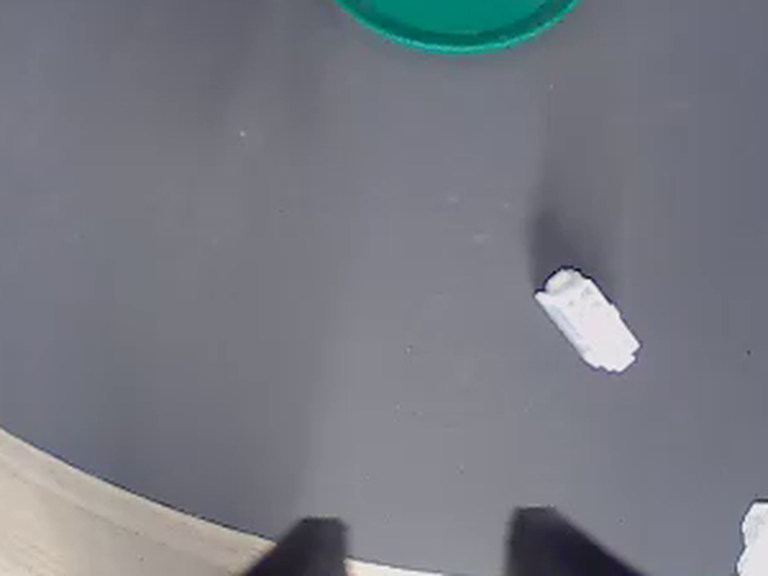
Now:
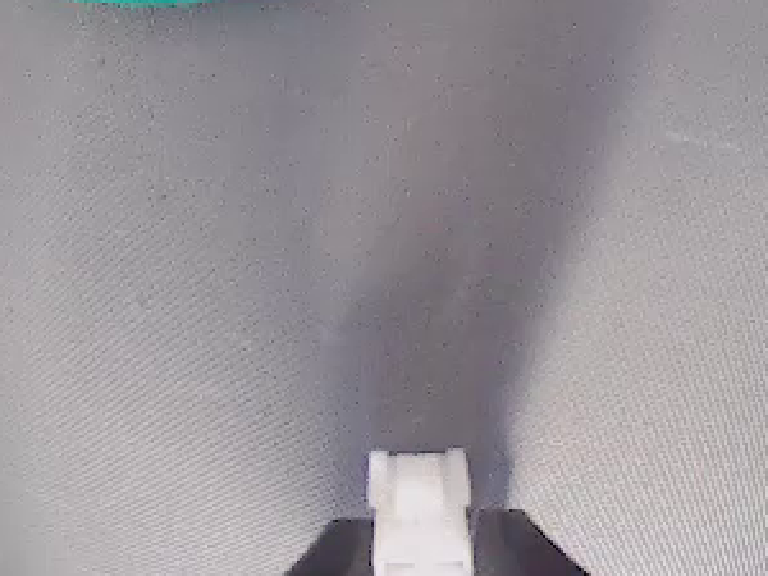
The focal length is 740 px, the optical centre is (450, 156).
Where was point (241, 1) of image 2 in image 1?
[496, 58]
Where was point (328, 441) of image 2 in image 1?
[546, 253]
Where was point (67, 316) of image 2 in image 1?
[405, 212]
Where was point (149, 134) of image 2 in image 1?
[457, 116]
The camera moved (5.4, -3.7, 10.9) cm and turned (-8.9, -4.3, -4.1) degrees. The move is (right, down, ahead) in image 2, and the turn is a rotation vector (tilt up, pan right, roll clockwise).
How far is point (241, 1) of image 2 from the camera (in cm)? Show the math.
Same point in image 1: (496, 58)
Lens distortion: too large to triangulate
Depth ≈ 8.0 cm
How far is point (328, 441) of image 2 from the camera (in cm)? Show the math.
Same point in image 1: (546, 253)
Lens distortion: too large to triangulate
Depth ≈ 8.3 cm
